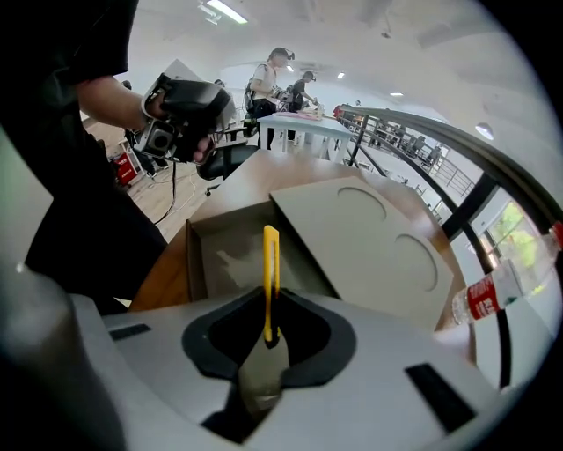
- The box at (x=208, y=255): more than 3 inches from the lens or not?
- yes
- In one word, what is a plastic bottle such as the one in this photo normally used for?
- Drinking
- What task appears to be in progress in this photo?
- A gripper is holding a thin yellow object over an open box.
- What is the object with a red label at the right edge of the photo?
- A clear plastic bottle
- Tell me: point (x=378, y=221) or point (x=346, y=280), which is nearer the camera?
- point (x=346, y=280)
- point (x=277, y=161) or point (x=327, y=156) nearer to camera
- point (x=277, y=161)
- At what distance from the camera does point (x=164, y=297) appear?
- 4.5 inches
